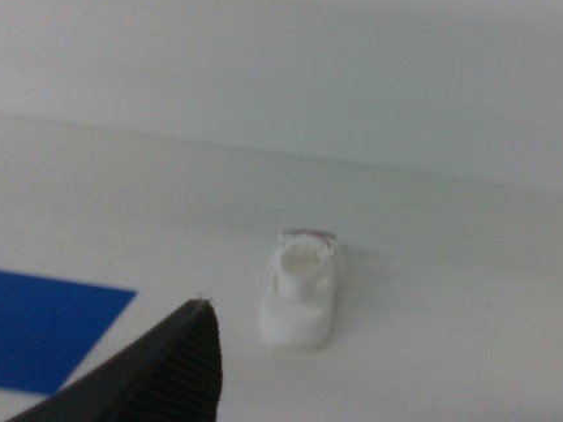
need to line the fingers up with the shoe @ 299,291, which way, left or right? Left.
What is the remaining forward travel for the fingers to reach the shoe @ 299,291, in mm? 227 mm.
